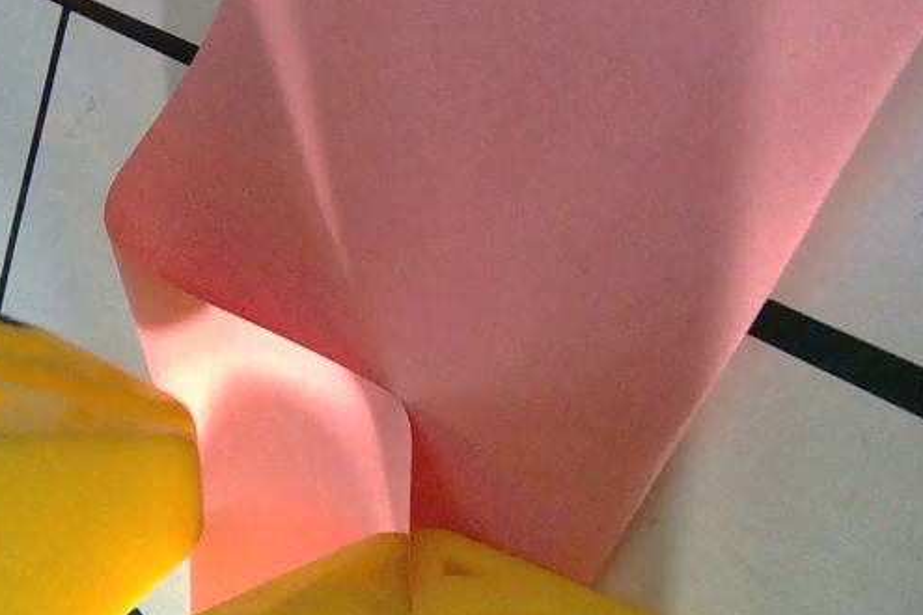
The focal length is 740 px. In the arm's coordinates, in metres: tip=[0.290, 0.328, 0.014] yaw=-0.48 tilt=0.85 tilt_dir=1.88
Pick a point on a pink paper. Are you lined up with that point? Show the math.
Pink paper: pixel (509, 129)
Going straight down, the gripper lands at: (428, 564)
Offset right in the picture ≈ 0.016 m
Offset up in the picture ≈ 0.054 m
Picture right, in the arm's axes = (cos(yaw), sin(yaw)) = (cos(-0.48), sin(-0.48)) = (0.887, -0.462)
Picture up, in the arm's axes = (-sin(yaw), cos(yaw)) = (0.462, 0.887)
Move = offset right · picture right + offset up · picture up = 0.016 · (0.887, -0.462) + 0.054 · (0.462, 0.887) = (0.039, 0.041) m
Goal = tip + move = (0.290, 0.328) + (0.039, 0.041) = (0.329, 0.369) m
Length of the move = √(0.039² + 0.041²) = 0.057 m
Lined up (within 0.02 m)? 0.057 ≥ 0.02, so no
